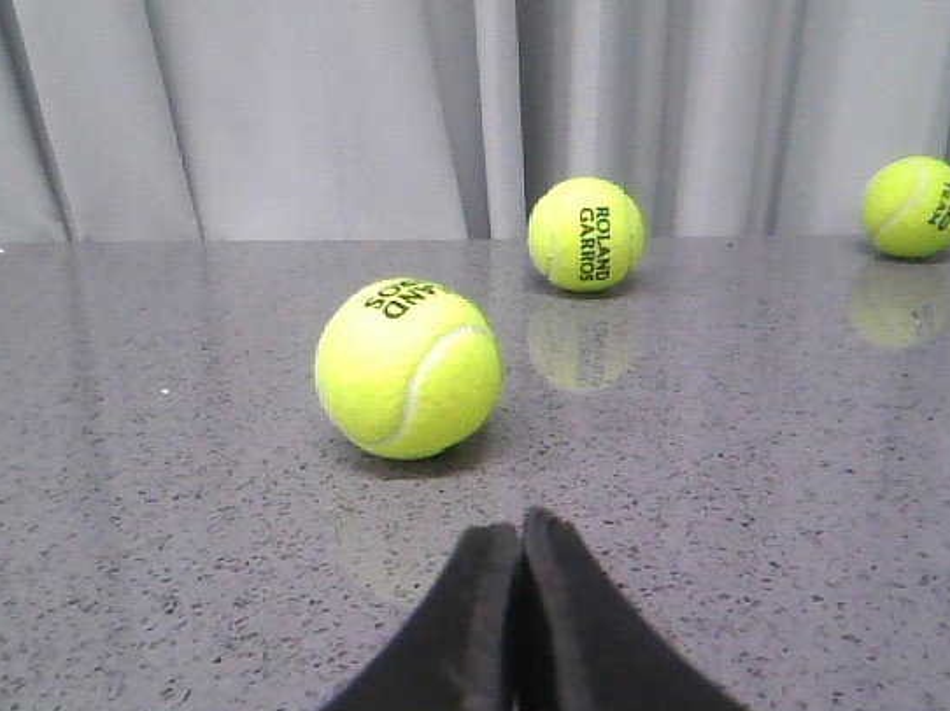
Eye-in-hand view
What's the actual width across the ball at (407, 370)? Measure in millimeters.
67 millimeters
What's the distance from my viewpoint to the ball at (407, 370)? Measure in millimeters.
296 millimeters
